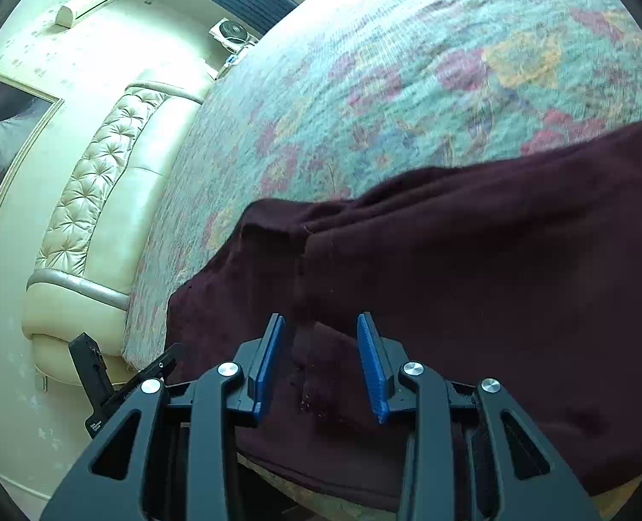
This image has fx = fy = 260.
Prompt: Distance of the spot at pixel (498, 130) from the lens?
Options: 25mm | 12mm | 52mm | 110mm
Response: 110mm

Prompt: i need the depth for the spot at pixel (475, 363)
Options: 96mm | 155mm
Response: 96mm

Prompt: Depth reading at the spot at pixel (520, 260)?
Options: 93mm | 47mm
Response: 93mm

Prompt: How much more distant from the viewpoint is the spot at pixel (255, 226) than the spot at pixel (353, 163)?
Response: 31mm

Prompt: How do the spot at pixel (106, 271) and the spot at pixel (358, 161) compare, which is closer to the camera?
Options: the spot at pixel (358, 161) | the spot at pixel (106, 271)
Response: the spot at pixel (358, 161)

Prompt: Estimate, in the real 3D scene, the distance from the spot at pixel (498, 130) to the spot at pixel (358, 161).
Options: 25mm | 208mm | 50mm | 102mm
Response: 102mm

